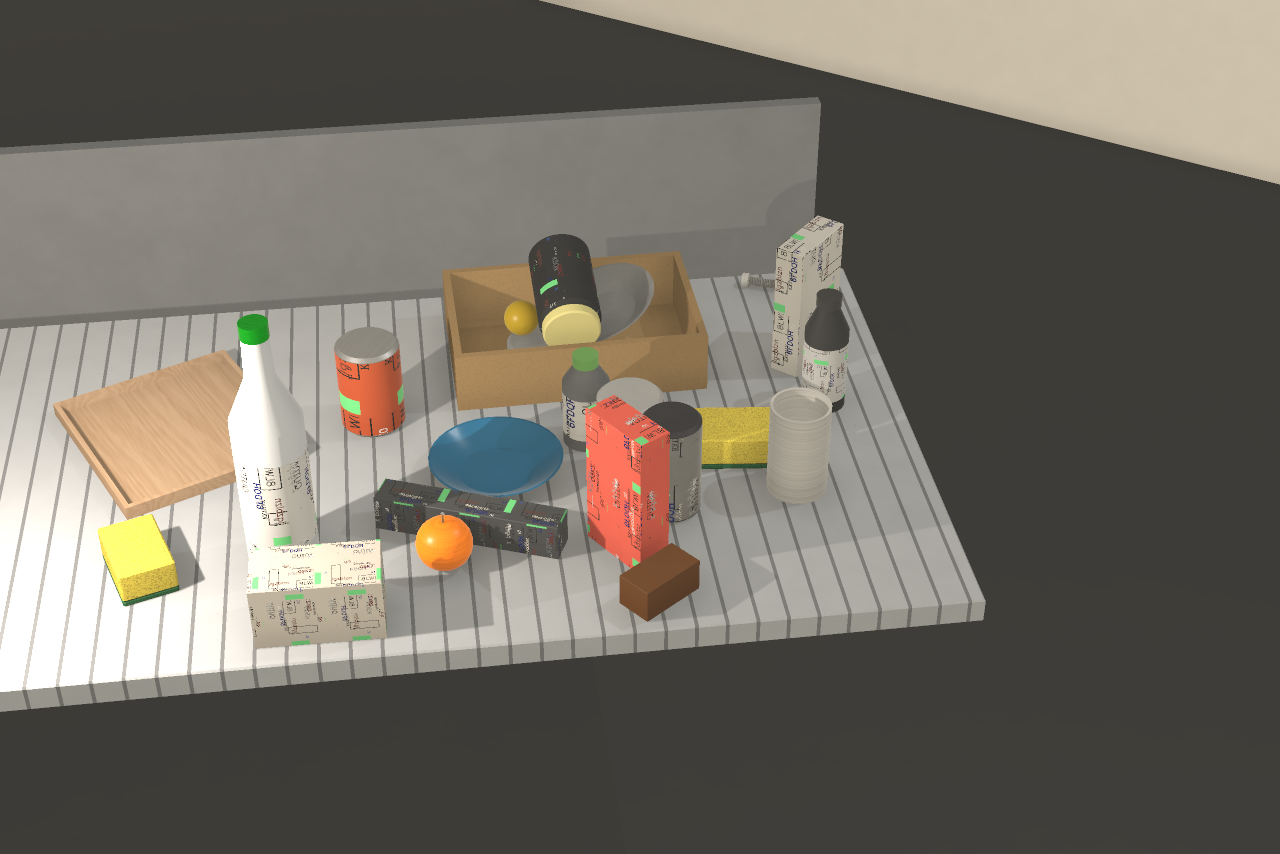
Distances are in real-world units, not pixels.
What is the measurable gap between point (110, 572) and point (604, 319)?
670mm

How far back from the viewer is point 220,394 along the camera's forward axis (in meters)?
2.314

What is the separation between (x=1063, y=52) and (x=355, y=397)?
8.589 ft

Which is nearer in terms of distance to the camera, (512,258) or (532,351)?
(532,351)

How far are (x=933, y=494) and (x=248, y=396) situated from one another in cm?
76.4

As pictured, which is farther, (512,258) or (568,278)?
(512,258)

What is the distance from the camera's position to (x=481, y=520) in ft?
6.774

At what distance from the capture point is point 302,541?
2021 millimetres

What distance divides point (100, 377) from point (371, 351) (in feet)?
1.256

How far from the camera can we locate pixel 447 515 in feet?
6.715

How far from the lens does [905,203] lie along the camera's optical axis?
4.173 m

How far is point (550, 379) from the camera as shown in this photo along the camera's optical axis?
2.286m

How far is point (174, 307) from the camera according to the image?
2706 mm

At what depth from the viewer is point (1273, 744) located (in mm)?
2856

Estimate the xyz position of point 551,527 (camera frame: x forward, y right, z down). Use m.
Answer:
(2.045, -0.094, 0.106)

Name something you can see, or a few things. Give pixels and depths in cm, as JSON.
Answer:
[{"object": "jar", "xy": [565, 290], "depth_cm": 227.2}]

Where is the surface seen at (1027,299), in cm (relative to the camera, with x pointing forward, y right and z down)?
(385.7, 77.3, -25.4)

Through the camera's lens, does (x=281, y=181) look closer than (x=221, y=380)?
No
